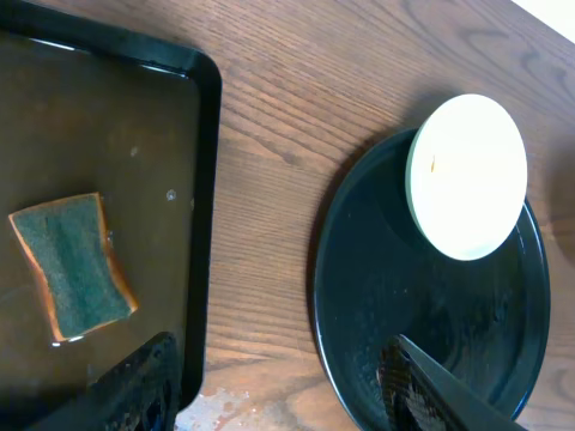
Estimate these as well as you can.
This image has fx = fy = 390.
[request] The rectangular tray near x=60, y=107: lateral and vertical shift needed to align the TCP?
(a) right: 16.4 cm, then up: 1.9 cm (b) left: 16.4 cm, then up: 1.9 cm
[reply] b
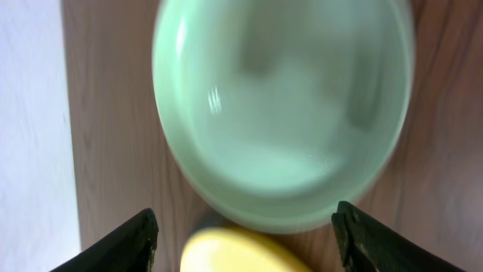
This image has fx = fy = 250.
[request] The mint-green plate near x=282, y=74: lateral and vertical shift needed to align the TCP?
(a) left: 2.6 cm, then up: 4.3 cm (b) left: 2.6 cm, then down: 4.3 cm (c) right: 2.6 cm, then down: 4.3 cm (d) right: 2.6 cm, then up: 4.3 cm
[reply] d
